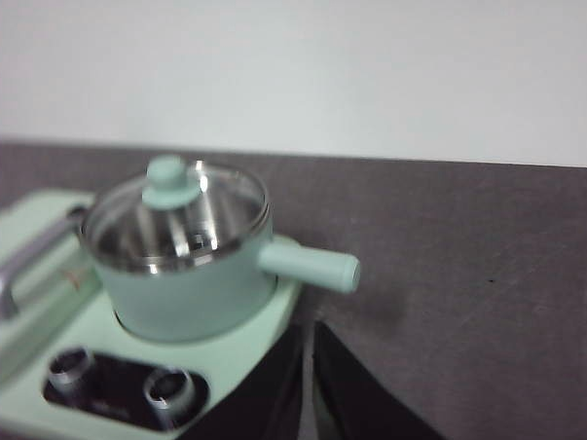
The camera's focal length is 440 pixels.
**If the camera turned away from the silver handle by mistake, from which edge of the view would the silver handle leave, right or left?**
left

**In photo terms, if a rope tied to the lid is pulled rightwards, does the lid move away from the centre or toward the centre?**
toward the centre

**With y pointing up, when moving the mouse from the silver handle to the lid, is the vertical offset negative or positive?**
positive

**Reading the image from its right edge, does the lid come later than the silver handle?**
no

